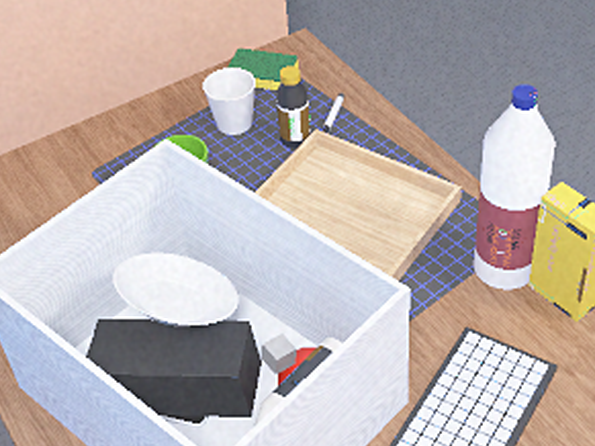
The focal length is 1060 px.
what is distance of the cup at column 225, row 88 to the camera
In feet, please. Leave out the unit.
5.6

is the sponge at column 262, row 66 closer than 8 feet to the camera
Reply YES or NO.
YES

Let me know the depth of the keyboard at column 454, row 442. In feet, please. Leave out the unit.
4.2

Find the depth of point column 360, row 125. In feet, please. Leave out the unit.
5.6

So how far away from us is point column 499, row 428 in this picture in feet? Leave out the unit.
4.2

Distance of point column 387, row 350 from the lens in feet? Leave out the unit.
4.0

